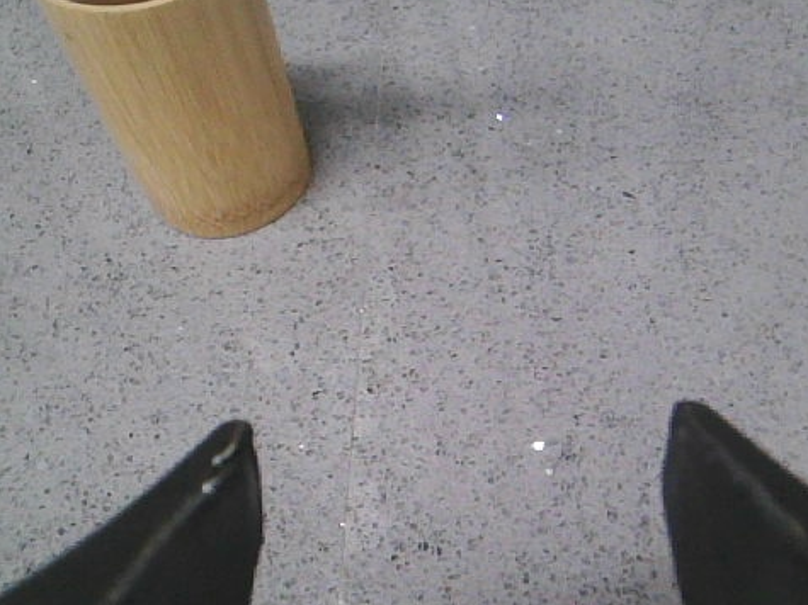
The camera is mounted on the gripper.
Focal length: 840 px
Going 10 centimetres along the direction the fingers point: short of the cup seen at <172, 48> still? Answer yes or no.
yes
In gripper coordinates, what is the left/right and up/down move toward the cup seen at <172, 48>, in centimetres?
left by 10.4 centimetres, then up by 3.2 centimetres
